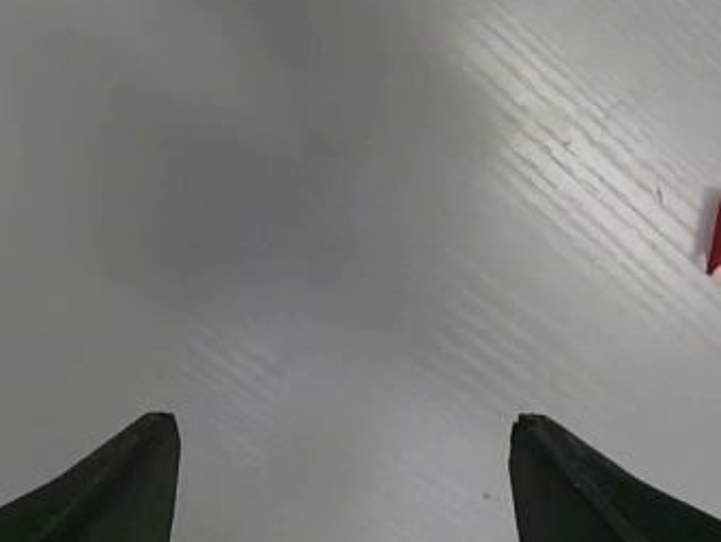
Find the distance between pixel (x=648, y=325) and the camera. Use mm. 253 mm
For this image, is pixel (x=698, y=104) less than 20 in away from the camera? yes
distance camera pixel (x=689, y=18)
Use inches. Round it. 9 in
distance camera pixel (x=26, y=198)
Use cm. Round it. 25 cm
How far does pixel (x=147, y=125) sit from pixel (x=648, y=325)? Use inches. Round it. 6 in
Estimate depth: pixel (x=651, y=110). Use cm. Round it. 24 cm
